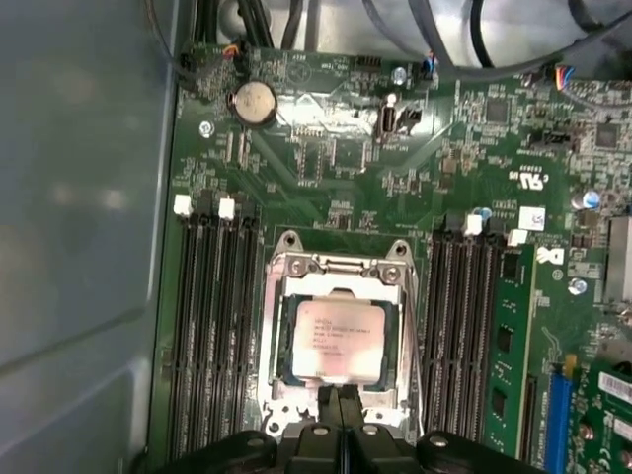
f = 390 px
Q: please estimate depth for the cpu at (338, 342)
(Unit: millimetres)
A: The camera is 189 mm from the cpu at (338, 342).
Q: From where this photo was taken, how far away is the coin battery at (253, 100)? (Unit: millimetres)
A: Maybe 191 mm.
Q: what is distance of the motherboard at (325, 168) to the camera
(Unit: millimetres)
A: It's about 197 mm away.
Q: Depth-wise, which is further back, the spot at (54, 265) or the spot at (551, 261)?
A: The spot at (551, 261) is deeper.
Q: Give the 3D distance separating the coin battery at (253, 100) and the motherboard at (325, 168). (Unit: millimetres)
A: Straight line: 48 mm.
